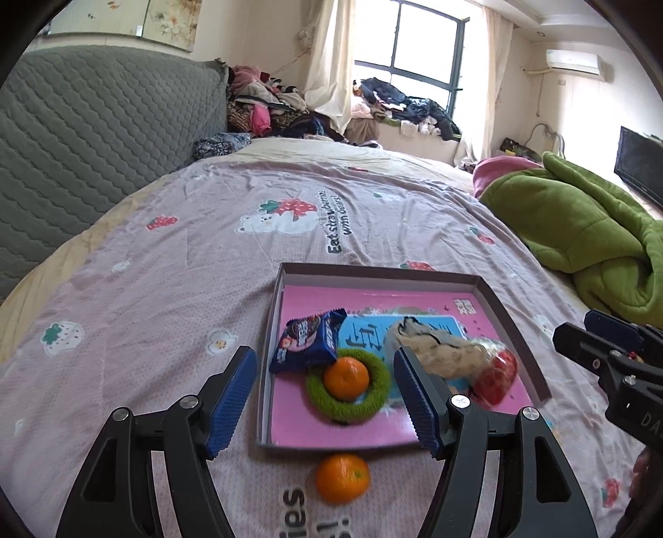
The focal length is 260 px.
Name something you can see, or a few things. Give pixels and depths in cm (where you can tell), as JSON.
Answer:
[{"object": "green ring", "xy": [373, 397]}, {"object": "grey quilted headboard", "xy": [83, 145]}, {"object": "blue cookie packet", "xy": [309, 342], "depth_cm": 21.3}, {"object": "green blanket", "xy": [580, 232]}, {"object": "red wrapped egg", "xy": [495, 375], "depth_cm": 19.1}, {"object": "shallow pink box lid", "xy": [373, 275], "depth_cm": 33.5}]

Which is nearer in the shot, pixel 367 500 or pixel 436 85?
pixel 367 500

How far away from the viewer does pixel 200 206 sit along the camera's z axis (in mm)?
474

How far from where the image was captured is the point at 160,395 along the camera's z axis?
0.177 meters

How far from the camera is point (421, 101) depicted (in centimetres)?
218.1

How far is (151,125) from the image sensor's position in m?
0.617

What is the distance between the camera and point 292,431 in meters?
0.183

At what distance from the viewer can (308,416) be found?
0.196m

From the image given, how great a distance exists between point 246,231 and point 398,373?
0.372 metres

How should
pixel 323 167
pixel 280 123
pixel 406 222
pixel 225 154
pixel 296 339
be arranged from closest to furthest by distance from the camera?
1. pixel 296 339
2. pixel 406 222
3. pixel 323 167
4. pixel 225 154
5. pixel 280 123

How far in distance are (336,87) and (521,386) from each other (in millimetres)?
2446

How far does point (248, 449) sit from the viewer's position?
0.164m

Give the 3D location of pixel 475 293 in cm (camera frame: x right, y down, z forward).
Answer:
(22.6, 1.4, 34.3)

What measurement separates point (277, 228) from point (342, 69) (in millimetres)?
2247

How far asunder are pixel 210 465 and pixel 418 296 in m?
0.310

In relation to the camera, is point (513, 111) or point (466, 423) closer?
point (466, 423)

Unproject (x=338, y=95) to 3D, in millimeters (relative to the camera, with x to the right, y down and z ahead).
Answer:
(101, -1684, 1830)

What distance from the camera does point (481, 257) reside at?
44.7 cm
